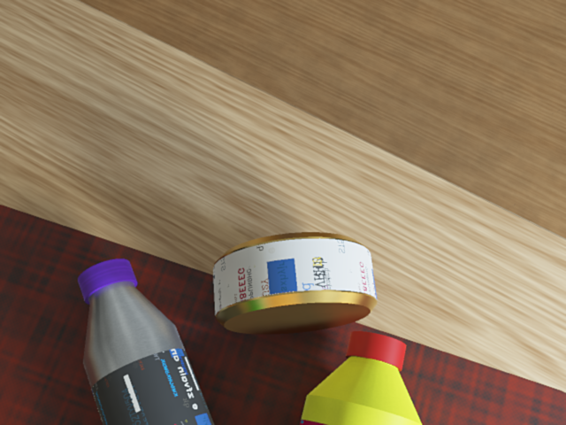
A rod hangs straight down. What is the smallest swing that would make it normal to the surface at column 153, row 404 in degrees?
11
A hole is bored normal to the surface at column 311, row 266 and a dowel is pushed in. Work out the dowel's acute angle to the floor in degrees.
78
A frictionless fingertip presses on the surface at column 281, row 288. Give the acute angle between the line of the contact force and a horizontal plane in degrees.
82
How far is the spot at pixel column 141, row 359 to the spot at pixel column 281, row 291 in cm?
8
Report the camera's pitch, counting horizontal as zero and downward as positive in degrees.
69
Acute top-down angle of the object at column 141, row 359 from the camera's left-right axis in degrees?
65
